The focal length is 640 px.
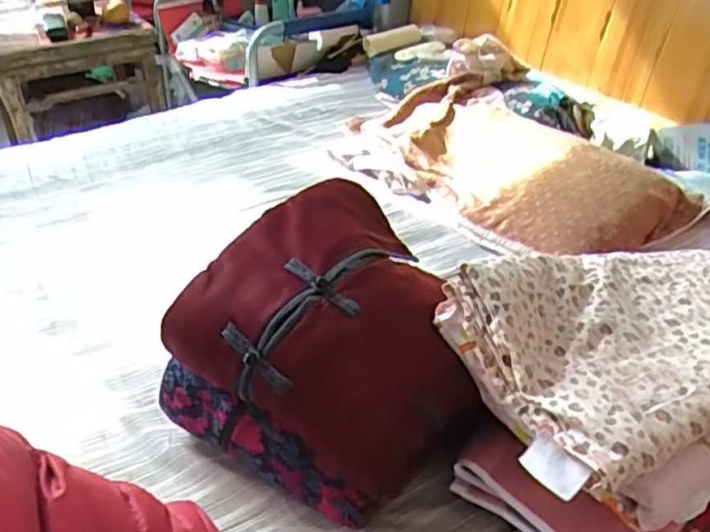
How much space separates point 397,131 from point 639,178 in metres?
0.426

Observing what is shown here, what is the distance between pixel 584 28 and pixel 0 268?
1215mm

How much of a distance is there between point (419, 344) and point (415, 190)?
59.5 centimetres

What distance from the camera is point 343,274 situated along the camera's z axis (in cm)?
60.1

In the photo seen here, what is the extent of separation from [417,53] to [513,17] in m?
0.235

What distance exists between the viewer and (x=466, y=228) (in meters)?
1.071

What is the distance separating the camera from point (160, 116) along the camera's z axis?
1418 mm

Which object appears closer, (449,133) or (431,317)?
(431,317)

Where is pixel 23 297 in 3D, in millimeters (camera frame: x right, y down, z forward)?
(-520, 49, 963)

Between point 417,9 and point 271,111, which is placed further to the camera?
point 417,9

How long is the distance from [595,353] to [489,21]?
122.5 cm

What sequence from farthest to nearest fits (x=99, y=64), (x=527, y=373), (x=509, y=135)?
(x=99, y=64), (x=509, y=135), (x=527, y=373)

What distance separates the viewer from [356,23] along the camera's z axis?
4.863 ft

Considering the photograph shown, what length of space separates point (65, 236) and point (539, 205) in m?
0.817

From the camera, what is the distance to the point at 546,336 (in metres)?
0.568

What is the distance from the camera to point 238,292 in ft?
1.975

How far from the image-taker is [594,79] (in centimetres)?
135.7

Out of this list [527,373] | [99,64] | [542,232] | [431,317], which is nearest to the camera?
[527,373]

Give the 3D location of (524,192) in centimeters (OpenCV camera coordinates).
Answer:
(27.3, -11.9, 105.4)

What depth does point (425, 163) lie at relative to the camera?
1177mm

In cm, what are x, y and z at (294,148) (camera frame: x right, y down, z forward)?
(-12.7, -24.3, 131.1)

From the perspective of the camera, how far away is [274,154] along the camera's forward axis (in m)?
1.299

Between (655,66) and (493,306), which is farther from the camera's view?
(655,66)
